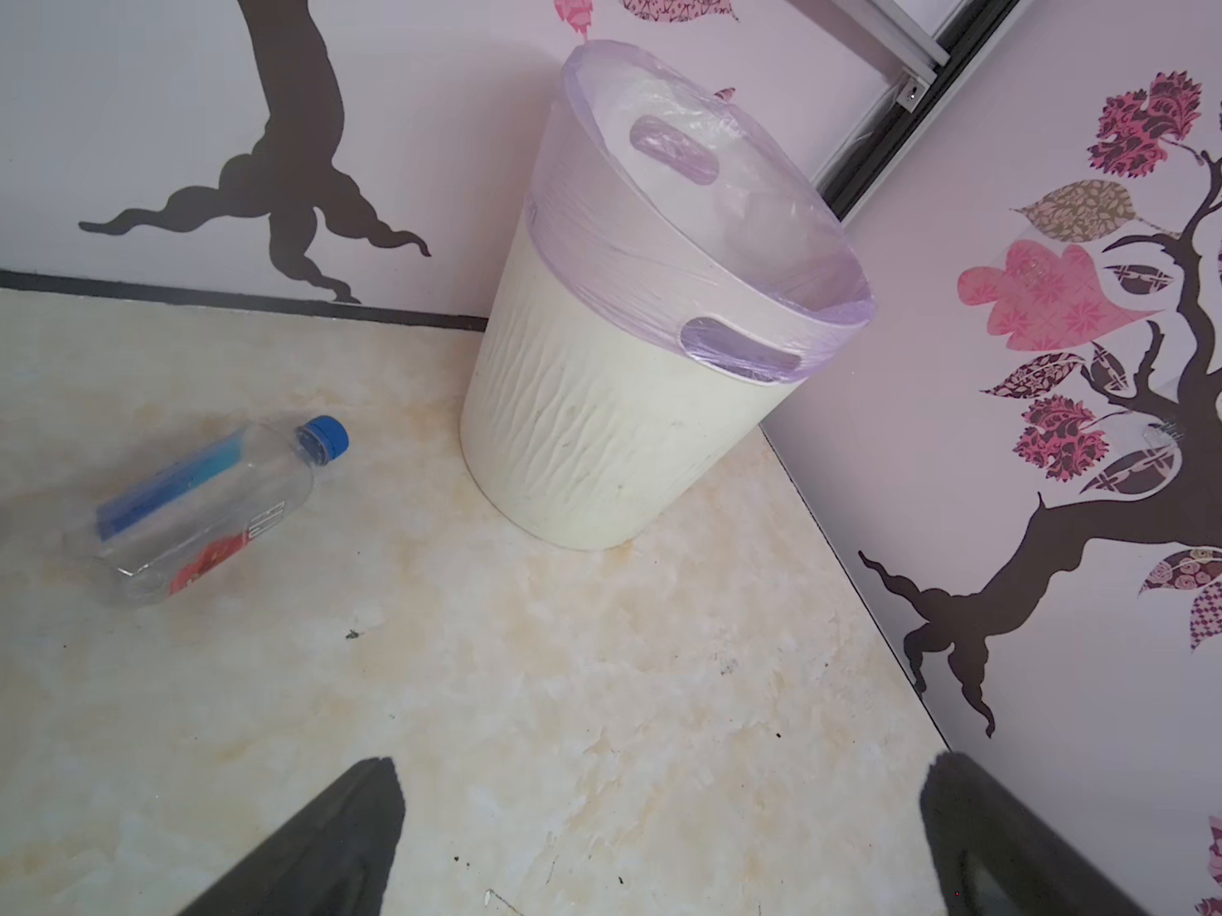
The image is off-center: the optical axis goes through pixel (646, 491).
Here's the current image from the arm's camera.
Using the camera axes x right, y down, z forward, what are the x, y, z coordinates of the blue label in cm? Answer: (-29.8, -0.6, 36.1)
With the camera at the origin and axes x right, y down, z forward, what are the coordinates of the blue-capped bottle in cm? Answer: (-31.6, 3.2, 35.7)
